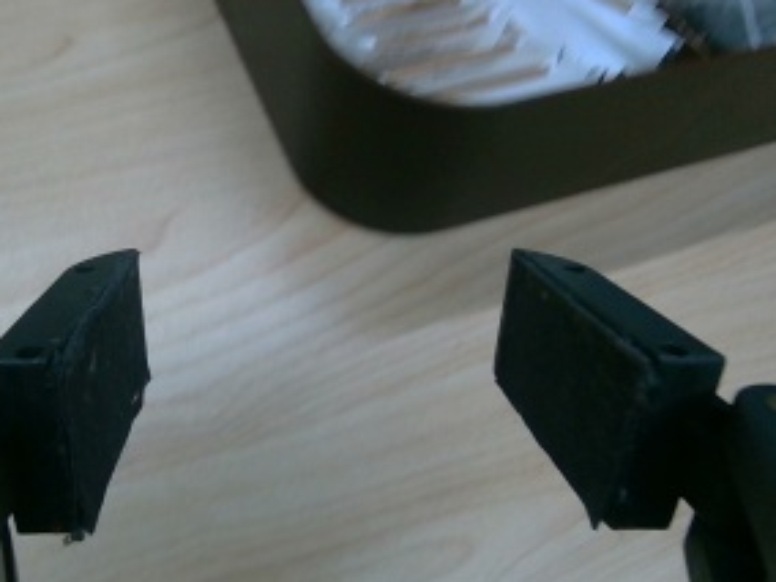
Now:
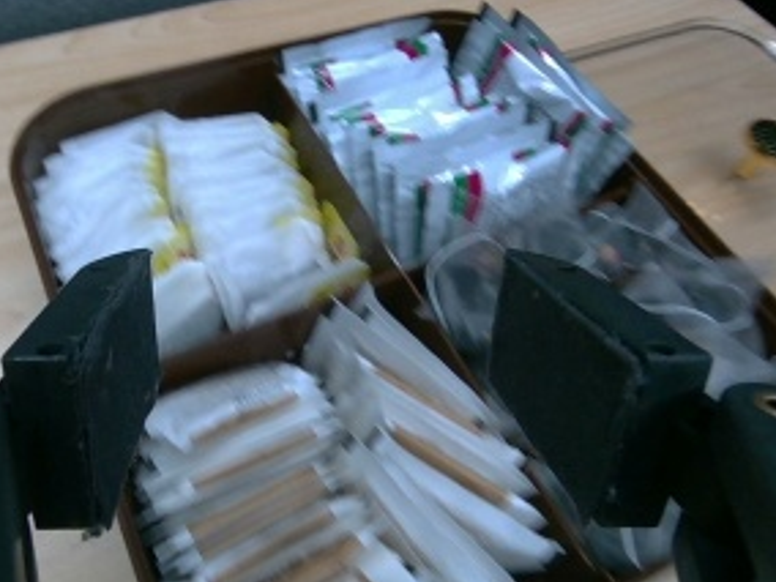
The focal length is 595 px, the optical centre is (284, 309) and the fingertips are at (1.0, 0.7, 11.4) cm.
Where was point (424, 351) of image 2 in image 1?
out of view
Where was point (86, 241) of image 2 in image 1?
out of view
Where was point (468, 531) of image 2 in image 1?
[585, 20]
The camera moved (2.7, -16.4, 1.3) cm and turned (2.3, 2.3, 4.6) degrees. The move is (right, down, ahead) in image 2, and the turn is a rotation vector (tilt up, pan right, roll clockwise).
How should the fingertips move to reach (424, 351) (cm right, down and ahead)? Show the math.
Same point in image 1: out of view, so can't triangulate
Estimated depth: about 21.2 cm
Right of the camera = (x - centre x) * depth / focal length = (424 - 284) * 21.2 / 595 = 5.0 cm
Down from the camera = (y - centre y) * depth / focal length = (351 - 309) * 21.2 / 595 = 1.5 cm
Offset = (right, down, depth) - fingertips = (5.0, 1.5, 21.2) - (1.0, 0.7, 11.4) = (4.0, 0.8, 9.8) cm
Would closing now pinch that exact spot? no
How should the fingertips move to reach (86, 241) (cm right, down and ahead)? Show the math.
Same point in image 1: out of view, so can't triangulate
Estimated depth: about 24.0 cm
Right of the camera = (x - centre x) * depth / focal length = (86 - 284) * 24.0 / 595 = -8.0 cm
Down from the camera = (y - centre y) * depth / focal length = (241 - 309) * 24.0 / 595 = -2.7 cm
Offset = (right, down, depth) - fingertips = (-8.0, -2.7, 24.0) - (1.0, 0.7, 11.4) = (-9.0, -3.4, 12.6) cm
Would closing now pinch that exact spot? no
